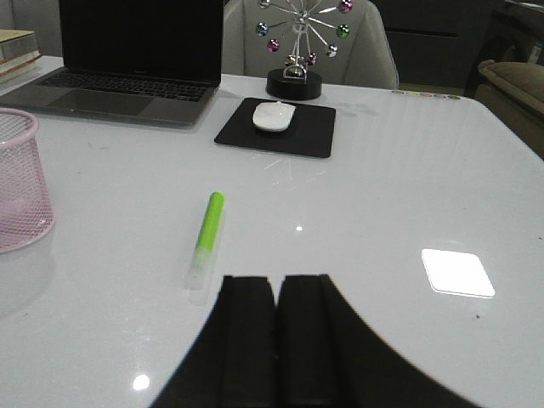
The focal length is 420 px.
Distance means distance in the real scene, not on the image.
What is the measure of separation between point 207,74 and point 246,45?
267 millimetres

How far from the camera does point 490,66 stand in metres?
1.534

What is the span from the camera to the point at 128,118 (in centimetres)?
62.0

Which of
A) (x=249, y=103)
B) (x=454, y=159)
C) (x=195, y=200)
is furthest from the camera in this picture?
(x=249, y=103)

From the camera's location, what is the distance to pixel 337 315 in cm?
9.5

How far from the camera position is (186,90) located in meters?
0.735

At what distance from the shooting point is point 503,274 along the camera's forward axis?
0.385 meters

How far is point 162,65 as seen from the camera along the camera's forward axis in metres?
0.783

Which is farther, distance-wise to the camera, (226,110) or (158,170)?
(226,110)

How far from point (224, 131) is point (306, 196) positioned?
19.9 cm

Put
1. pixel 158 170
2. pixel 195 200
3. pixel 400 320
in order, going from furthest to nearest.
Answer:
pixel 158 170
pixel 195 200
pixel 400 320

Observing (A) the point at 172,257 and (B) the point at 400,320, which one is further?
(A) the point at 172,257

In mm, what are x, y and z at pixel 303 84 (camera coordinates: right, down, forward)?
(61, -198, 758)

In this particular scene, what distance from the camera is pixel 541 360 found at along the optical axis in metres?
0.305

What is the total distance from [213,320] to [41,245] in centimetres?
33.6

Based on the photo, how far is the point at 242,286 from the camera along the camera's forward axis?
11.0cm

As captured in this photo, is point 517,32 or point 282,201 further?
point 517,32

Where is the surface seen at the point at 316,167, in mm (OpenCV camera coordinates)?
(62, -35, 544)

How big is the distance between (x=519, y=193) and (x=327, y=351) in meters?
0.526

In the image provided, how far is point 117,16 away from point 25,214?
0.521 m

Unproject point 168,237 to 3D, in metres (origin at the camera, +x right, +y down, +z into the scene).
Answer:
(-0.095, 0.041, 0.396)

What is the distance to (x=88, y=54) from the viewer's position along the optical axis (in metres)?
0.787

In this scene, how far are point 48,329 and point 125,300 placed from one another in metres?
0.054
